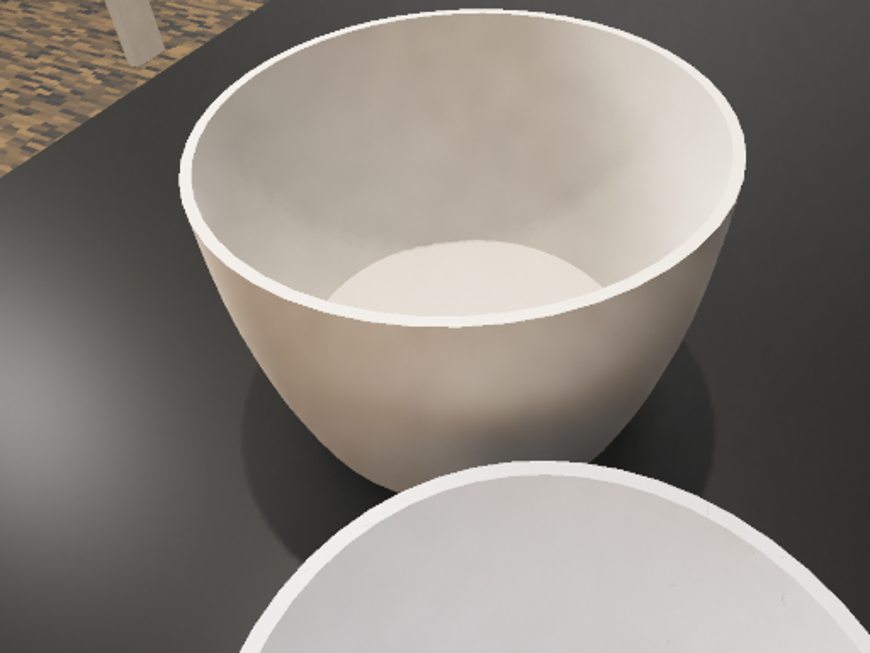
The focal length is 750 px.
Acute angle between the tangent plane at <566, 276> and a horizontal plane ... 0°
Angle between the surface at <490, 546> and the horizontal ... 58°
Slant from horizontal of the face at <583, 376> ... 86°
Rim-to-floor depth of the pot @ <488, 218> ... 0.10 m
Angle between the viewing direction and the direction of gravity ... 44°
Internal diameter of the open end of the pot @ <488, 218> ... 0.17 m
